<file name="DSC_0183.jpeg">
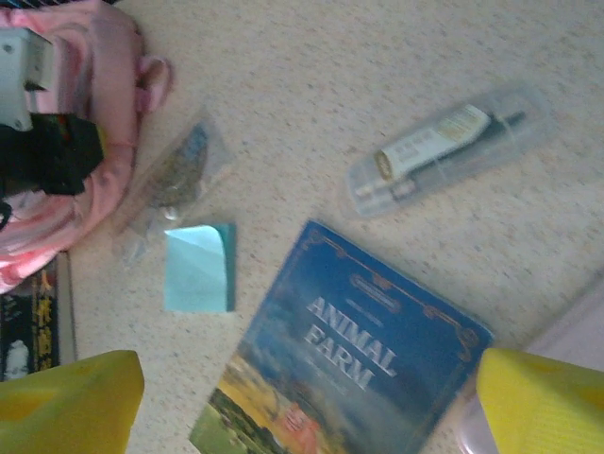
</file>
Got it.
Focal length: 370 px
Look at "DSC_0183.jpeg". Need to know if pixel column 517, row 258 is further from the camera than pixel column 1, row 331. no
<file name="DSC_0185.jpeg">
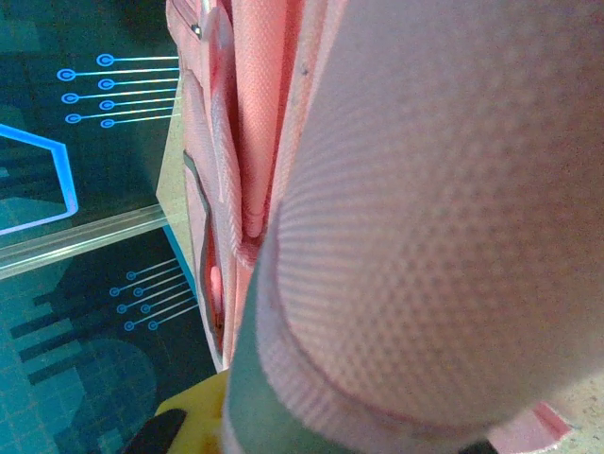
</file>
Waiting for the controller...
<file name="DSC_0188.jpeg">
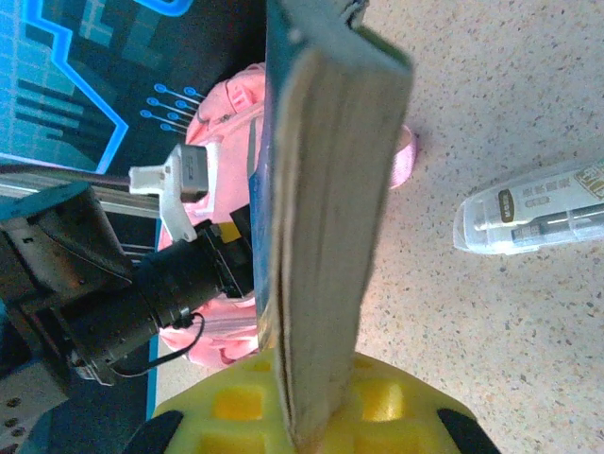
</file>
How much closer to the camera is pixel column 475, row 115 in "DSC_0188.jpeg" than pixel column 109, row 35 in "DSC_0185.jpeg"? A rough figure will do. 9 cm
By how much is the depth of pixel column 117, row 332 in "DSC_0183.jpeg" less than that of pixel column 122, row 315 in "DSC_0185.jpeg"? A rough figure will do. 32 cm
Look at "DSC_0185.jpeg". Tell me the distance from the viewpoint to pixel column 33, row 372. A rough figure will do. about 62 cm
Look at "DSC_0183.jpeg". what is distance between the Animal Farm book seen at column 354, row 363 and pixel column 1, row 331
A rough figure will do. about 47 cm
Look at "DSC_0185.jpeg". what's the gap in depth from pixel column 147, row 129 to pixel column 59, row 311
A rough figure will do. about 14 cm
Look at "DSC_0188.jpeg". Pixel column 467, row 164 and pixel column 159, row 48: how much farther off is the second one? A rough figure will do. about 21 cm
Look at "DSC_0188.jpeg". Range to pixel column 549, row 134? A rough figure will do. about 23 cm
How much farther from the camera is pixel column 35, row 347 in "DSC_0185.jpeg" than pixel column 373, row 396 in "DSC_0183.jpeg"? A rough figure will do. 40 cm
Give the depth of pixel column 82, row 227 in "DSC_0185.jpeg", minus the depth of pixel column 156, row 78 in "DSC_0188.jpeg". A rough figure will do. 17 cm
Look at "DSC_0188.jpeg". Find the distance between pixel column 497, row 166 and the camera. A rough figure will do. about 26 cm
